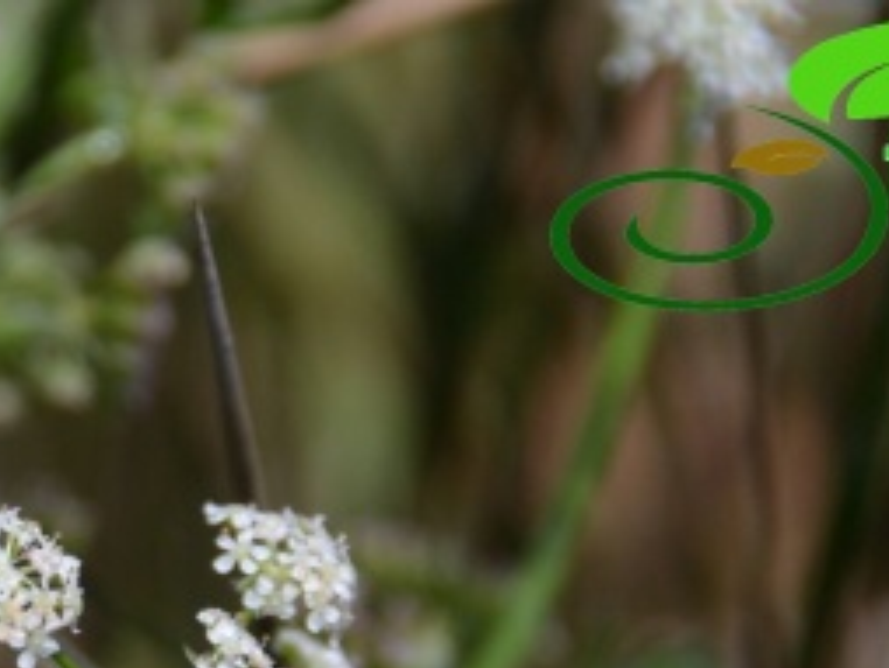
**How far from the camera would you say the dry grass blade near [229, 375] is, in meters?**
Approximately 0.285 m.

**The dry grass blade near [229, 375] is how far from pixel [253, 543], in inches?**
Approximately 0.5 in.

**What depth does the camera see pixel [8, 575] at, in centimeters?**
Approximately 27.6 cm.

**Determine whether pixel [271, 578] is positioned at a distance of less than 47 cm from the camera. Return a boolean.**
True

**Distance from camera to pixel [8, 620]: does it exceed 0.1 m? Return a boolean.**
True

